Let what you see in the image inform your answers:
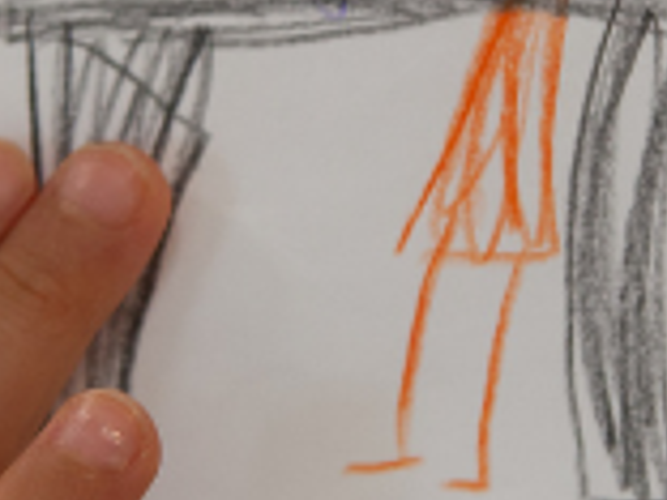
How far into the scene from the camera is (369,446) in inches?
18.8

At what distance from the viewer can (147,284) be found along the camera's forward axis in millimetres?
481

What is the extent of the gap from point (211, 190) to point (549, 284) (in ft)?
0.24

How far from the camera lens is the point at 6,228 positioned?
0.46 meters

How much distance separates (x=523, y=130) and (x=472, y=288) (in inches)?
1.4

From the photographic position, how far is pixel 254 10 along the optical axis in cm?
47

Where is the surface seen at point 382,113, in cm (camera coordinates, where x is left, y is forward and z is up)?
(-1, 47, 3)

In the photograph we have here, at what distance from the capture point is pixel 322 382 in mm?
478

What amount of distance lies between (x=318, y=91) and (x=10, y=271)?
7 centimetres

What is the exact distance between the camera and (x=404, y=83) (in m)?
0.47

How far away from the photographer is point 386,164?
47 centimetres

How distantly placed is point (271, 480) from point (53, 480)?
5 cm

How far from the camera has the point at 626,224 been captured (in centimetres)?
47

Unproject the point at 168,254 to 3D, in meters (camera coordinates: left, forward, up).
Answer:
(0.03, 0.48, 0.00)

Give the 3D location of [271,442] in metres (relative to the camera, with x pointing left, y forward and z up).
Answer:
(0.01, 0.48, -0.04)

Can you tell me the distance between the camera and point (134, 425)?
451 mm
